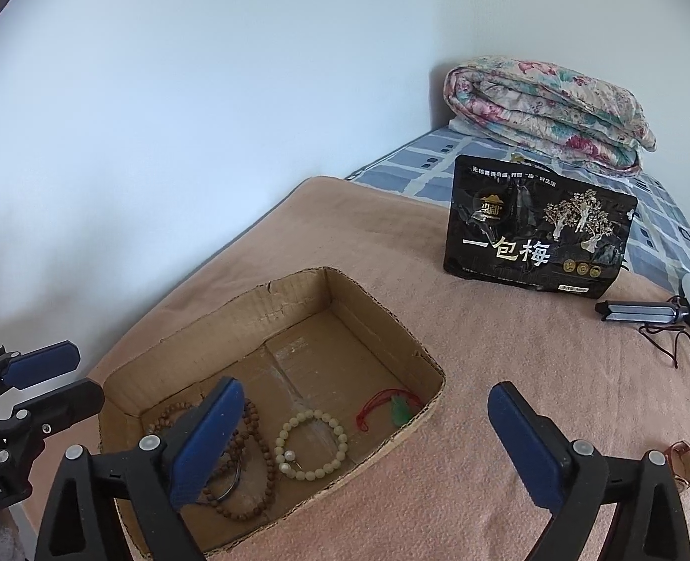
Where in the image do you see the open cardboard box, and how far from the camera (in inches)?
column 386, row 314, 9.5 inches

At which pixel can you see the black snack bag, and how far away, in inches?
column 535, row 229, 11.8 inches

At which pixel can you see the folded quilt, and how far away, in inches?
column 545, row 110, 27.5 inches

